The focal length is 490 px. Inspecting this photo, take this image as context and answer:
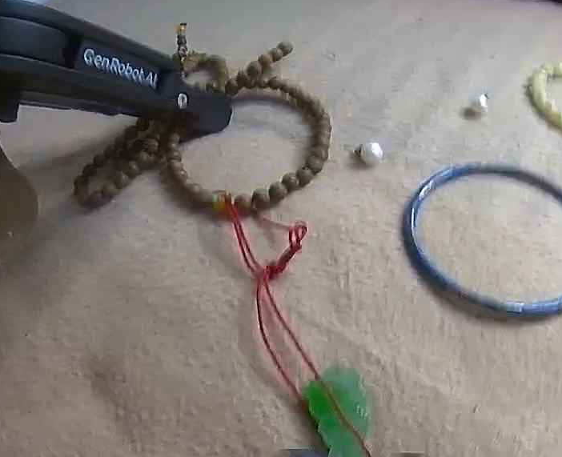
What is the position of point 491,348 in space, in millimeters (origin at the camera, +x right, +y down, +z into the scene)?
(62, 34, 133)

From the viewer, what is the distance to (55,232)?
206mm

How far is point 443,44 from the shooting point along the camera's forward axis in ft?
0.819

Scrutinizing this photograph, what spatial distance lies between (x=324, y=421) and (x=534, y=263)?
0.087 m

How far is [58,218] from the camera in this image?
212 mm

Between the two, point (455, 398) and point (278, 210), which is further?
point (278, 210)

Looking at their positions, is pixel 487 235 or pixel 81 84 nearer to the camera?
pixel 81 84

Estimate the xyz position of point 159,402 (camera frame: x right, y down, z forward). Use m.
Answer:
(-0.039, 0.052, 0.143)

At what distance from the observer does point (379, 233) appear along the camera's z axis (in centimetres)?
16.9

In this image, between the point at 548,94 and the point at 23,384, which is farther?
the point at 548,94

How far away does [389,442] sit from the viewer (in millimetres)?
121

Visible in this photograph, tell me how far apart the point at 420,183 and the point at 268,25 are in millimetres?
169

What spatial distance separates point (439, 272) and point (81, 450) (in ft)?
0.426

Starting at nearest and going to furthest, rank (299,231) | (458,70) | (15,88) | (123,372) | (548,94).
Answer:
(15,88) → (123,372) → (299,231) → (548,94) → (458,70)

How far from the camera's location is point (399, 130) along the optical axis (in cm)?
20.4

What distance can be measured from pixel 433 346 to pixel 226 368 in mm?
63

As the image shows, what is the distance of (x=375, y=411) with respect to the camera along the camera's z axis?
0.419 ft

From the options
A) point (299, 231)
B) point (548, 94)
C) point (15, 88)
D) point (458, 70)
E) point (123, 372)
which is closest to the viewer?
point (15, 88)

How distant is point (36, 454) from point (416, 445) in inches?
4.91

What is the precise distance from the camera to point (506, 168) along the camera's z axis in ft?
0.590

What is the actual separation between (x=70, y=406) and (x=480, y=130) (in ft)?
0.634

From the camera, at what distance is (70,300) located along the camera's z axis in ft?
0.585

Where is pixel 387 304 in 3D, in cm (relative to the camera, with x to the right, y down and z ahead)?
(3.3, 2.3, 14.9)
